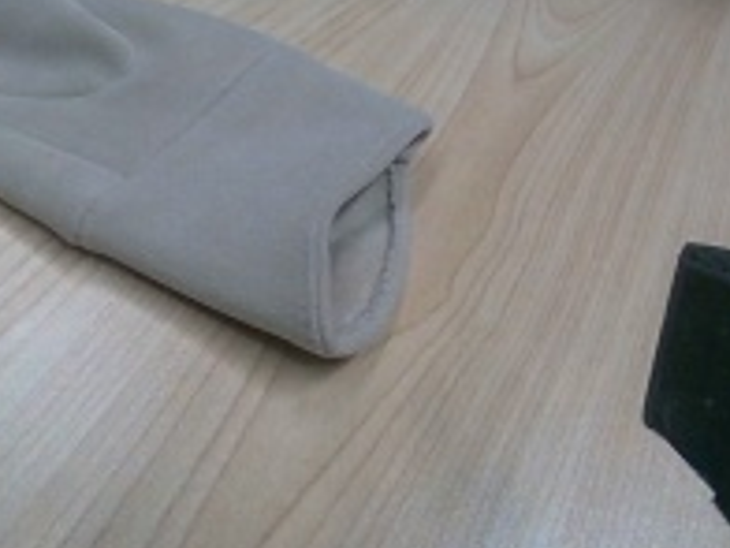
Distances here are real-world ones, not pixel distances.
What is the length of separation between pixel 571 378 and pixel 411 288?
36mm

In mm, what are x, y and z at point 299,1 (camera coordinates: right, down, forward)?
(-21, -86, 254)

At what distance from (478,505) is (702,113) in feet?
0.54

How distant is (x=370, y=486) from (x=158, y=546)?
0.124ft

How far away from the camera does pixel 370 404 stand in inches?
6.06

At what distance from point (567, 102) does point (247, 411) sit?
14.9cm

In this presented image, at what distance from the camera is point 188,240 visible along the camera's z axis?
0.16m

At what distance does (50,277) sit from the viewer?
0.505ft

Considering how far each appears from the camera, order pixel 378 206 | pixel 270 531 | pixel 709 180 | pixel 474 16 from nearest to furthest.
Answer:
pixel 270 531 < pixel 378 206 < pixel 709 180 < pixel 474 16

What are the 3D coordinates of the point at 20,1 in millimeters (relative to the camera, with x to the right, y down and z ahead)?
(-85, -68, 187)

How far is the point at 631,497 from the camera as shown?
15.6 centimetres

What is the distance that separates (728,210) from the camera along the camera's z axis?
22.6cm

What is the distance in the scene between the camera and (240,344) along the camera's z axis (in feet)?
0.51

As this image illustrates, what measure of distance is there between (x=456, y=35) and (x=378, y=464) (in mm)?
160

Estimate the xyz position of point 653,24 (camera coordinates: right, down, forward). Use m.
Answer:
(0.096, -0.085, 0.297)

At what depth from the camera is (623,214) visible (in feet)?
0.70

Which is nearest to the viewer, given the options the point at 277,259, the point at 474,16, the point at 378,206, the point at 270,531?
the point at 270,531

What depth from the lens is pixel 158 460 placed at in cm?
13.4

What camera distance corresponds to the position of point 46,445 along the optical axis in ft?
0.42

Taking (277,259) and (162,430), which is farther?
(277,259)

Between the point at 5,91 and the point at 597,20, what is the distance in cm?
19.9

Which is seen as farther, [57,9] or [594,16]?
[594,16]

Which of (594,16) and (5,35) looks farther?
(594,16)
